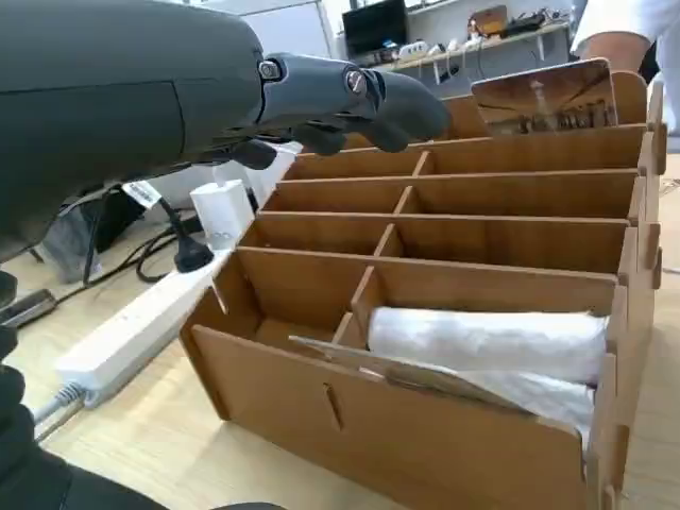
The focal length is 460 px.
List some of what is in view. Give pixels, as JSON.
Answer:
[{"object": "white roll", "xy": [489, 342]}]

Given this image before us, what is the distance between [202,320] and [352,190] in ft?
0.372

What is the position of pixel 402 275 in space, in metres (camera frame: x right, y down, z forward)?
(0.028, 0.009, 0.208)

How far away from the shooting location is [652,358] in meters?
0.239

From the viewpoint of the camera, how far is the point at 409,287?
20.9cm

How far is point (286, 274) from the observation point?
25.9cm

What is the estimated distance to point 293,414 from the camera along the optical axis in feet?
0.719

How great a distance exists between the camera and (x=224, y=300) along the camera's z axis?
0.886 feet

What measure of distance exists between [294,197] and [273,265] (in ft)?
0.178

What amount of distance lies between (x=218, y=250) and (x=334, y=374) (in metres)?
0.311

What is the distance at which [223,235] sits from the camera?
0.454 m

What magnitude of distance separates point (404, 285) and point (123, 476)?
0.199 meters

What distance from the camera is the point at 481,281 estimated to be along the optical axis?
0.185m

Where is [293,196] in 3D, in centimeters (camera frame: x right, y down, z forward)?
(-3.0, -3.8, 29.2)

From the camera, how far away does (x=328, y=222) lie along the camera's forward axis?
253 mm
